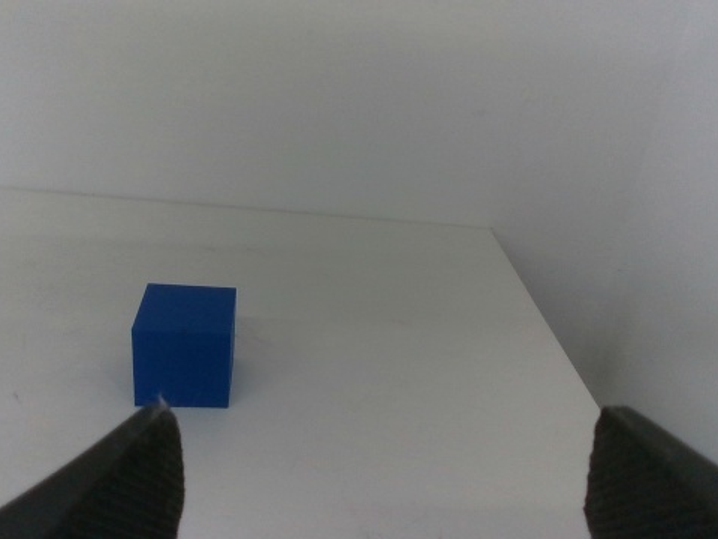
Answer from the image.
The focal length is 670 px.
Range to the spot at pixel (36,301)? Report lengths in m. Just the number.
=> 0.457
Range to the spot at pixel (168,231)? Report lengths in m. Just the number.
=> 0.587
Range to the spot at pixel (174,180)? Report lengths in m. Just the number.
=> 0.633
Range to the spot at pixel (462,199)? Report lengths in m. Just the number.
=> 0.657
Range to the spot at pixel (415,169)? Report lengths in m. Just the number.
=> 0.640
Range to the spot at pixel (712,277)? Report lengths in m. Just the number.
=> 0.538
